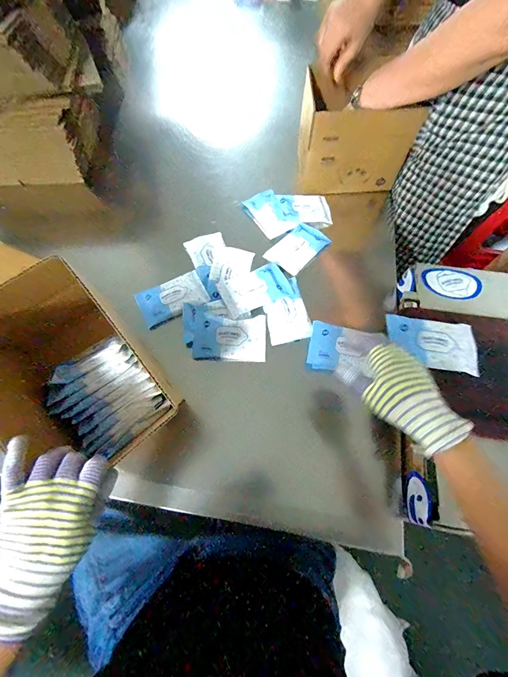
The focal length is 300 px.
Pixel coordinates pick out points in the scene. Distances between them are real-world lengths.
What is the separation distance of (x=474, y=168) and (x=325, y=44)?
381mm

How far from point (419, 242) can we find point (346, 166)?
252 mm

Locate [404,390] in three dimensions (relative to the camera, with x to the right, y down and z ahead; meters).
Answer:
(0.252, 0.088, 0.509)

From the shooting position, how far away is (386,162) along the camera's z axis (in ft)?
2.408

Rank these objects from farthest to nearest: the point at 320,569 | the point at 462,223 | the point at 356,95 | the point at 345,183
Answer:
1. the point at 345,183
2. the point at 462,223
3. the point at 356,95
4. the point at 320,569

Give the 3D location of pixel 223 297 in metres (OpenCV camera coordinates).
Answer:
(-0.062, -0.084, 0.617)

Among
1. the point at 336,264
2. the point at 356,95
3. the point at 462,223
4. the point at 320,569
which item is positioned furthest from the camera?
the point at 336,264

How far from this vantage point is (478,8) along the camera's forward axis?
0.431 metres

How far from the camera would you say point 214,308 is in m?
0.608

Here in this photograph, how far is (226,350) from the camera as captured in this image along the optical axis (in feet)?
1.880

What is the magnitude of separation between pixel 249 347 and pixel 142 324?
22.6 centimetres

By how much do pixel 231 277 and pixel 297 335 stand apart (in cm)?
18.4

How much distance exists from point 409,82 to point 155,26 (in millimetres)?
2006

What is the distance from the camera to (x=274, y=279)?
62.3 centimetres

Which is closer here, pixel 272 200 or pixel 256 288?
pixel 256 288

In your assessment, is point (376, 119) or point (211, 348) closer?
point (211, 348)

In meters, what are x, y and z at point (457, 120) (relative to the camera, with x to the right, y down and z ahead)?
(0.379, -0.405, 0.566)

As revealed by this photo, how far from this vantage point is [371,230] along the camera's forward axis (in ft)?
2.877

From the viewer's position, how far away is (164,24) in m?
1.744

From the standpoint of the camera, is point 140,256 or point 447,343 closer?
point 447,343

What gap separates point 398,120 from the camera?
2.127ft

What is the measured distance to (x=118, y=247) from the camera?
2.447 feet

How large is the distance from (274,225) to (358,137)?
0.254 meters
